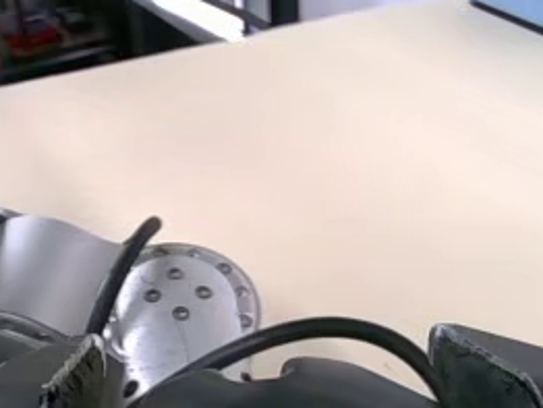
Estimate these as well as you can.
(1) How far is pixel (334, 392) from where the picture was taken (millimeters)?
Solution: About 82 millimeters.
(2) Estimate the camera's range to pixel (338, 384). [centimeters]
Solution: Somewhere near 8.3 centimeters.
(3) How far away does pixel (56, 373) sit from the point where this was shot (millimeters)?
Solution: Depth: 80 millimeters.
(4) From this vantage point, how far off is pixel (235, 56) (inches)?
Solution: It's roughly 30.2 inches from the lens.
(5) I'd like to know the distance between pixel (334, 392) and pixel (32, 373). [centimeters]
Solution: Looks like 3.1 centimeters.
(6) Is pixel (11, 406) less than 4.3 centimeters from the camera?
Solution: no
